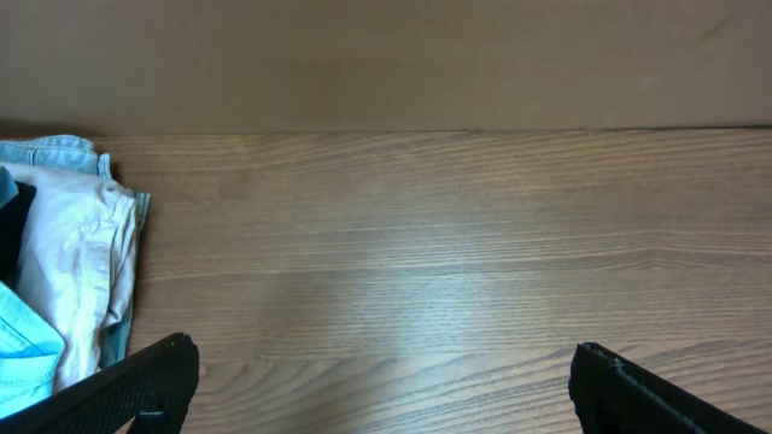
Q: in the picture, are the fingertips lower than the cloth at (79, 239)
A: Yes.
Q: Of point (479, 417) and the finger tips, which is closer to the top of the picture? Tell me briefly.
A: The finger tips are closer to the top edge than point (479, 417).
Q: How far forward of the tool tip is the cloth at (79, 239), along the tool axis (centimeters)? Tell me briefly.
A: Still 21.4 centimetres.
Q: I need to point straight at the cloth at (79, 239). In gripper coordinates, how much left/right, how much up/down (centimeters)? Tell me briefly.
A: The gripper should go 25.9 centimetres left and 8.8 centimetres down.
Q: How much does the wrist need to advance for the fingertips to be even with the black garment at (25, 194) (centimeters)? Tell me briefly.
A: Approximately 23.6 centimetres.
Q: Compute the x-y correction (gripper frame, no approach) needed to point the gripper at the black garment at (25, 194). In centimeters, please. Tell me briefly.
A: The gripper should go 31.0 centimetres left and 5.7 centimetres down.
